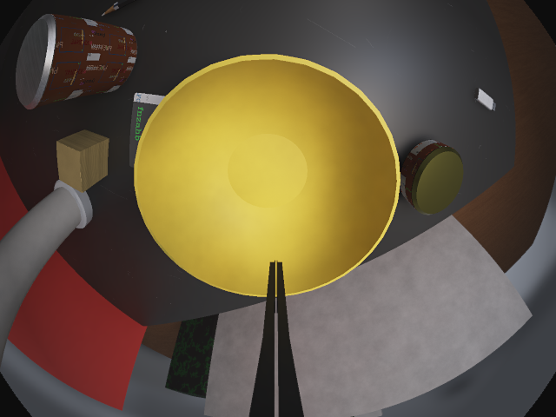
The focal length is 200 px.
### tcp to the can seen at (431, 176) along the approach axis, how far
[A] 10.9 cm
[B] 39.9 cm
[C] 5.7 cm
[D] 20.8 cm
[C]

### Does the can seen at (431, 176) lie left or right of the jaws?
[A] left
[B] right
[B]

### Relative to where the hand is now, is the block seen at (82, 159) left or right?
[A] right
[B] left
[B]

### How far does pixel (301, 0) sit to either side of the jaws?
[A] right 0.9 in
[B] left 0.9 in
[A]

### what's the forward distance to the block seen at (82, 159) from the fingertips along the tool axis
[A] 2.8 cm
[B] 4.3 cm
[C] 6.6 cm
[B]

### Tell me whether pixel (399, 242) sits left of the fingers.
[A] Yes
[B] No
[B]

